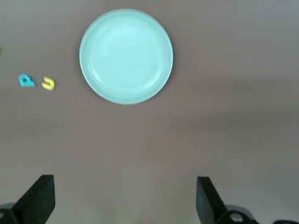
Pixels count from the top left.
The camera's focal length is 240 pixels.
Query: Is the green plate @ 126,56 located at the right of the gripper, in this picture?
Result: nope
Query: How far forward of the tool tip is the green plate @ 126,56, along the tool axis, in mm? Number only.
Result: 381
